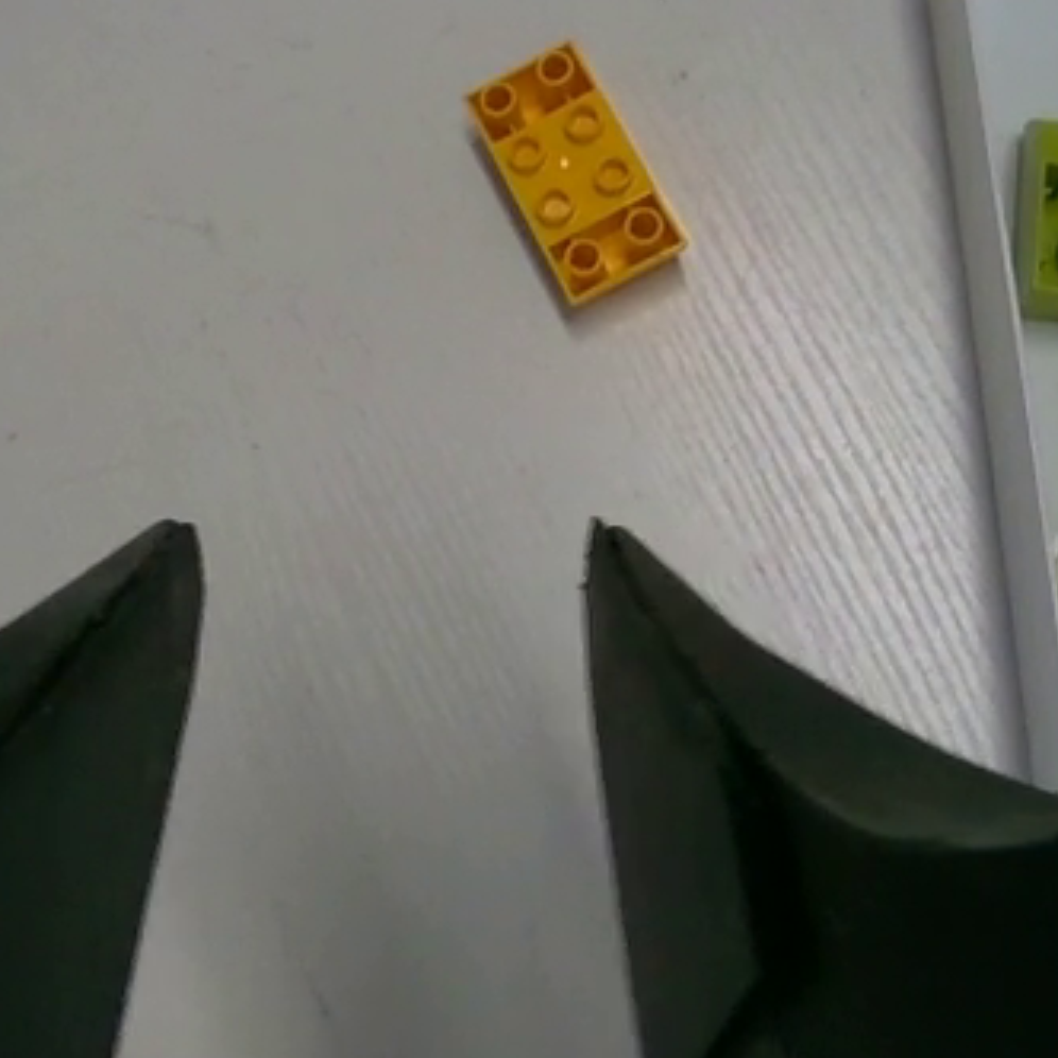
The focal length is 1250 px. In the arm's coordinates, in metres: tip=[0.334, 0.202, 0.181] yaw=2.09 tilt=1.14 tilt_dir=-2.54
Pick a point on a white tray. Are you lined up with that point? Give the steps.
White tray: at (973, 272)
Spot straight below the gripper: (544, 647)
Offset right in the picture ≈ 0.104 m
Offset up in the picture ≈ 0.086 m
Picture right, in the arm's axes = (cos(yaw), sin(yaw)) = (cos(2.09), sin(2.09)) = (-0.496, 0.868)
Picture up, in the arm's axes = (-sin(yaw), cos(yaw)) = (-0.868, -0.496)
Move = offset right × picture right + offset up × picture up = 0.104 × (-0.496, 0.868) + 0.086 × (-0.868, -0.496) = (-0.126, 0.048) m
New position = tip + move = (0.334, 0.202) + (-0.126, 0.048) = (0.208, 0.250) m
Distance to move = √((-0.126)² + 0.048²) = 0.135 m
Lined up (within 0.02 m)? 0.135 ≥ 0.02, so no
